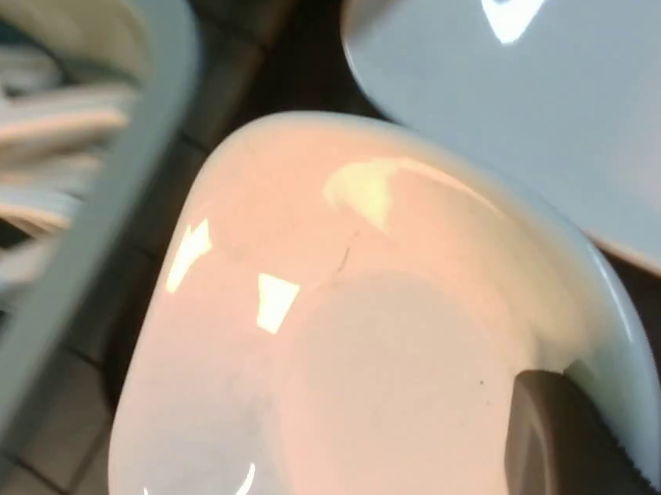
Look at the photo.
depth of pixel 437,272
(A) 0.218 metres
(B) 0.134 metres
(C) 0.354 metres
-> B
What's farther from the viewpoint: pixel 278,48 or pixel 379,398?
(A) pixel 278,48
(B) pixel 379,398
-> A
What's the range from the camera to pixel 597,401?
(A) 0.106 metres
(B) 0.029 metres
(C) 0.055 metres
-> A
